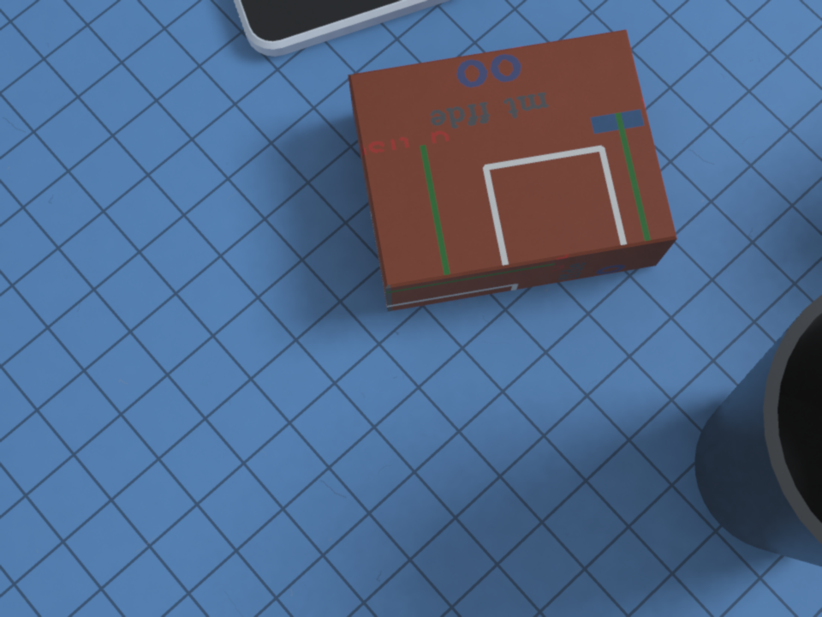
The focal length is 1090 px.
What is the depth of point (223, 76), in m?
0.361
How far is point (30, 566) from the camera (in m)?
0.324
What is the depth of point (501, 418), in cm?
33.4
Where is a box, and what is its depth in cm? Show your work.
Pixel: (509, 170)
Edge pixels: (367, 193), (653, 144)
Size in pixels = sqrt((653 - 367)^2 + (193 - 144)^2) = 290 px
True size ≈ 8.5 cm
Depth = focal length * true size / size in pixels = 1090 * 8.5 / 290 = 31.9 cm
